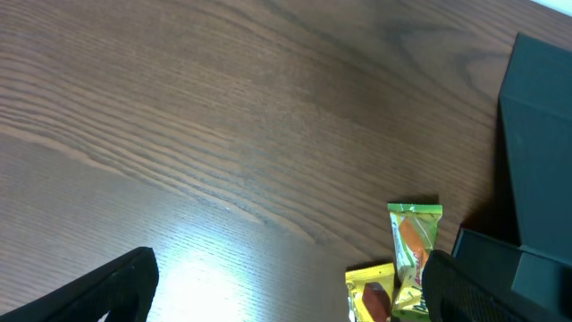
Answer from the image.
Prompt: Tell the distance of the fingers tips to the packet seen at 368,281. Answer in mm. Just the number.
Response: 255

